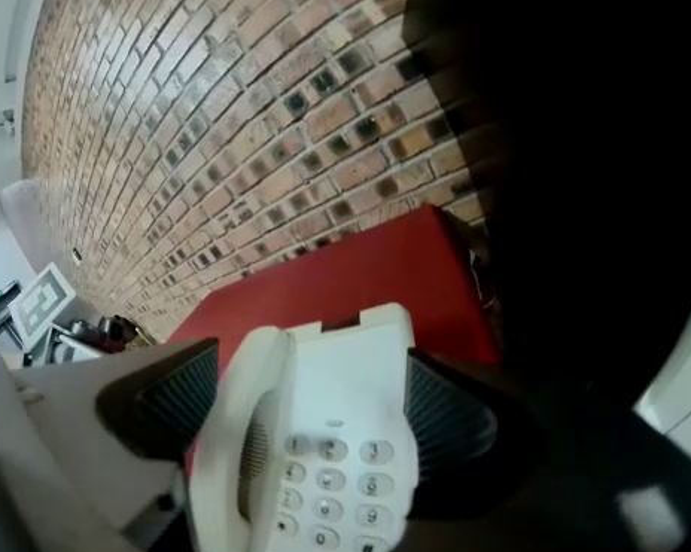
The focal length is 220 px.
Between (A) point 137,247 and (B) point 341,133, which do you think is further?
(A) point 137,247

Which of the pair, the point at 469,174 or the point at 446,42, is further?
the point at 469,174

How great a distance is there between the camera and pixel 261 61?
319mm

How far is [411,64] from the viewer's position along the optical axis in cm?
30.7

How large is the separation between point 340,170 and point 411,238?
0.714ft

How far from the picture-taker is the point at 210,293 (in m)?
0.785

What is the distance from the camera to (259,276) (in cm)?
65.9

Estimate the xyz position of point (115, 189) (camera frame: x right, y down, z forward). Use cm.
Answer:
(-96.0, -32.5, 60.3)

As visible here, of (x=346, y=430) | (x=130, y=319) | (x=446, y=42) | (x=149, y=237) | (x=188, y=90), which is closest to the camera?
(x=346, y=430)

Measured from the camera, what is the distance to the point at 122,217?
692 millimetres

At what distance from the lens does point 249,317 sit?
50.5 centimetres

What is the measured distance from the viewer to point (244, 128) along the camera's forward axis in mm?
421

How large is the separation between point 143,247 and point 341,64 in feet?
3.496

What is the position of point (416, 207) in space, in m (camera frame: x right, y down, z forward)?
(0.164, -0.152, 0.493)

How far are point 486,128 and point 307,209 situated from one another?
1.423 ft

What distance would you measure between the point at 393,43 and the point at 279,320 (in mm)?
586

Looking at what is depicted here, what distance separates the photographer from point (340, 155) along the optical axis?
440mm

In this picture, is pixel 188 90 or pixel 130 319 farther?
pixel 130 319

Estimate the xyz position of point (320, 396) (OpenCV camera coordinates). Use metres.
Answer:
(-0.017, 0.096, 0.172)

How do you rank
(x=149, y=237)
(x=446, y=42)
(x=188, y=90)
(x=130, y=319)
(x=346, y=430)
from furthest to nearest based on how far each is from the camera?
(x=130, y=319) → (x=149, y=237) → (x=188, y=90) → (x=446, y=42) → (x=346, y=430)

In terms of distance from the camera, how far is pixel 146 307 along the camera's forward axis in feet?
3.692

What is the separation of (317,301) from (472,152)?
0.432 m

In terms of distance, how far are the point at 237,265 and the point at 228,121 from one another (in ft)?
1.506
